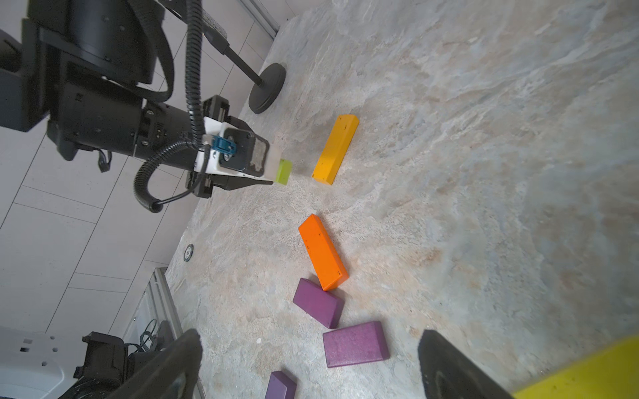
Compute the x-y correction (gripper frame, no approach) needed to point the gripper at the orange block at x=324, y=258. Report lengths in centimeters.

right: 1.6 and down: 7.4

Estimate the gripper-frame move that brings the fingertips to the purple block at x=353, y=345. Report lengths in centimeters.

right: 4.0, down: 11.1 and forward: 7.3

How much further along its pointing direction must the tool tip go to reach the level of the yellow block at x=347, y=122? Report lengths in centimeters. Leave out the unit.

26.3

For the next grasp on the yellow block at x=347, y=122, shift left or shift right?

right

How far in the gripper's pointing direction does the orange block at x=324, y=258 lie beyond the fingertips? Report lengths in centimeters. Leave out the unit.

14.7

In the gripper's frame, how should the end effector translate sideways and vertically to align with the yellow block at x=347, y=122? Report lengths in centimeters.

right: 4.9 and up: 5.2

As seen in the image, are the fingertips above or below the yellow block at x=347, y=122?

below

